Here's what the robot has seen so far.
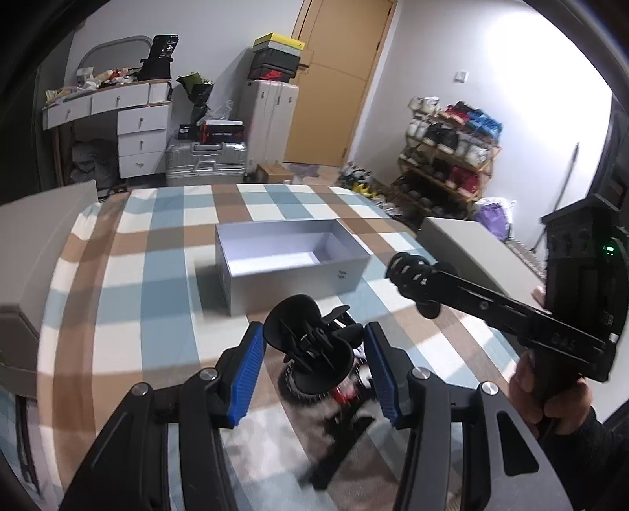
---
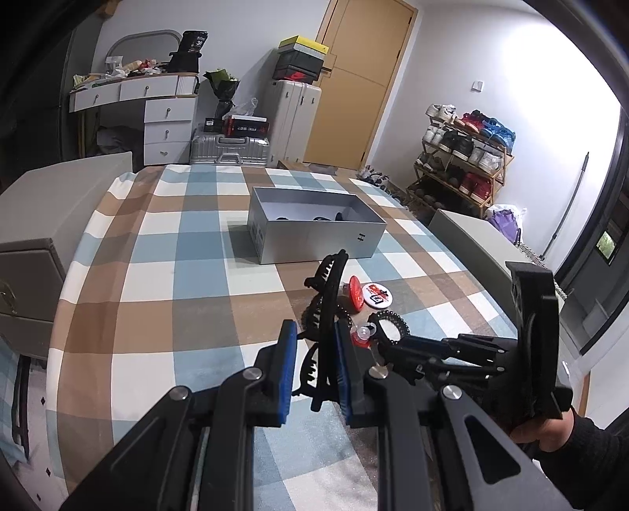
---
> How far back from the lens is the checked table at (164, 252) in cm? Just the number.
26.5
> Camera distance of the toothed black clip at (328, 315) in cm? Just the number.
12.3
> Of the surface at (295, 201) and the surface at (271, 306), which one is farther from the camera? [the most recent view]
surface at (295, 201)
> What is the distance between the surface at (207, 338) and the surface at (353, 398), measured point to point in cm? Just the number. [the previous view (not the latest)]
16.1
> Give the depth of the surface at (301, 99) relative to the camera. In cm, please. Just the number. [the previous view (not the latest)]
174.1
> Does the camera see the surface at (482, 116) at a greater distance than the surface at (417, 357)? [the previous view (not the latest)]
Yep
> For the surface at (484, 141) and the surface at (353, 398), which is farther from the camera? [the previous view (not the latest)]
surface at (484, 141)
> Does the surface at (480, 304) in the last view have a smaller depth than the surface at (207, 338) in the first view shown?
Nope
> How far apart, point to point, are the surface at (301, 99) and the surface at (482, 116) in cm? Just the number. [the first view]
147.3
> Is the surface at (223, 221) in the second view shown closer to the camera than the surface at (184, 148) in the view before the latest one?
Yep
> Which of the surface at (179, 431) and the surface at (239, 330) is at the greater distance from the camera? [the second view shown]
surface at (239, 330)
